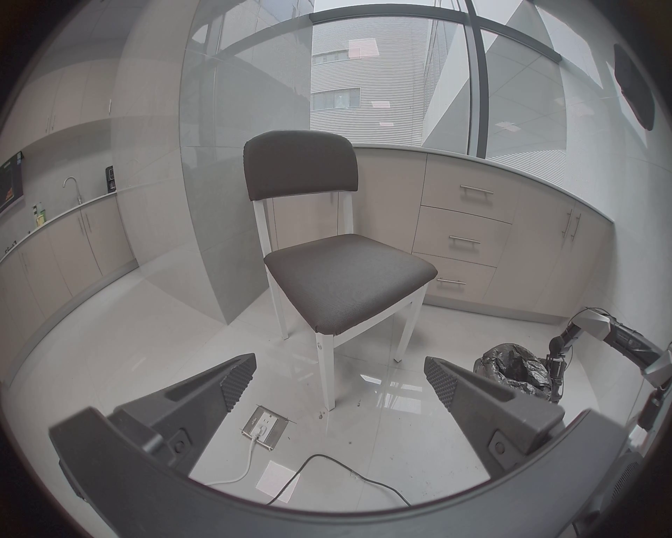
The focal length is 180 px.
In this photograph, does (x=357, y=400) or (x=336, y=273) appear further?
(x=357, y=400)

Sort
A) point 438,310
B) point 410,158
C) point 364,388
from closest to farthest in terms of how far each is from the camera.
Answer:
point 364,388 → point 410,158 → point 438,310

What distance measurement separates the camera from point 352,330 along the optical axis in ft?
1.155

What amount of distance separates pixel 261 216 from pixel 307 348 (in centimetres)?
56.1

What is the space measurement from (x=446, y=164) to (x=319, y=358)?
82.3 cm

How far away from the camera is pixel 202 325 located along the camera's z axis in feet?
2.595

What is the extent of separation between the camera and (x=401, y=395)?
1.825 ft

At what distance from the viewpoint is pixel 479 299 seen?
82.6cm

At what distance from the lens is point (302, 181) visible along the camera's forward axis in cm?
51.5

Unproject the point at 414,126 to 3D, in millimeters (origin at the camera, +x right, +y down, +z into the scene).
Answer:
(517, -943, 957)

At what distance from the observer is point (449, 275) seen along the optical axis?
2.721 ft

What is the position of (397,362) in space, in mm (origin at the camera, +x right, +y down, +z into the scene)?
(254, 386, 680)

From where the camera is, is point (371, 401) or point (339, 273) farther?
point (371, 401)

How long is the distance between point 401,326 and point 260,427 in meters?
0.739

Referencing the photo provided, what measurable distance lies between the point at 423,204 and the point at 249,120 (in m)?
0.884

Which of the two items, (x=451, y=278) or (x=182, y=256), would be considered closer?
(x=182, y=256)

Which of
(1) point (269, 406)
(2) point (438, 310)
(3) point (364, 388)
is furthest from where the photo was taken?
(2) point (438, 310)

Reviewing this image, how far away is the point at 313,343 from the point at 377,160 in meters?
0.843

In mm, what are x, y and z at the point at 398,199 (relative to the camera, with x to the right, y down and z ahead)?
(274, -307, 744)

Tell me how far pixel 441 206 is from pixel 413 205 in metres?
0.122

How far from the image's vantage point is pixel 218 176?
0.603m

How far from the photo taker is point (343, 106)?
3.350 feet

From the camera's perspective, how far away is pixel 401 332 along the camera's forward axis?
0.828 metres
